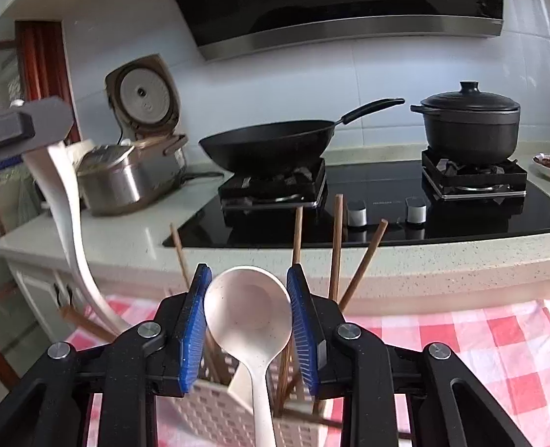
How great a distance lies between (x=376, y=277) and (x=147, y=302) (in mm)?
419

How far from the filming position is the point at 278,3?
619 millimetres

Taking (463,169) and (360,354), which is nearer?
(360,354)

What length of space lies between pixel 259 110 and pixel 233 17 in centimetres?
31.7

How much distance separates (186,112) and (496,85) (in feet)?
3.458

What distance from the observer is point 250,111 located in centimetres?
91.8

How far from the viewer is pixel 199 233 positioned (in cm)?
56.6

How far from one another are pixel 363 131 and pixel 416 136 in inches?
6.82

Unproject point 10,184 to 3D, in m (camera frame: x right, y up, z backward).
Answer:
(-1.252, 0.160, -1.014)

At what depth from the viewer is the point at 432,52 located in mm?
701

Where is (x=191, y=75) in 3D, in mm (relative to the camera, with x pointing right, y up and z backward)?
(-275, 497, -902)

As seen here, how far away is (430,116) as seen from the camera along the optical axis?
523 mm

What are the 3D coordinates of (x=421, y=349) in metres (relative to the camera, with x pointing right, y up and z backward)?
(0.202, -0.173, -0.351)

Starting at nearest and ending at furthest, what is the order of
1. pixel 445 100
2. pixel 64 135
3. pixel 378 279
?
pixel 64 135
pixel 378 279
pixel 445 100

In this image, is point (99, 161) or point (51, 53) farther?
point (51, 53)

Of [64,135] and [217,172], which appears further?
[217,172]

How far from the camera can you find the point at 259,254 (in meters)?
0.473

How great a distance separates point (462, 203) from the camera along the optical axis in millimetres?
503

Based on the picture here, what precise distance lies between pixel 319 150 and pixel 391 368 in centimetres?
55.5

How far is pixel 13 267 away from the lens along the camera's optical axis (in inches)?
28.86

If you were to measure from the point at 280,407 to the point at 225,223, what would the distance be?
427mm

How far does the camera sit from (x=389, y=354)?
78 millimetres

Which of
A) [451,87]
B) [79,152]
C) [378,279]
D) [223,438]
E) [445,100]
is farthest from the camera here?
[79,152]
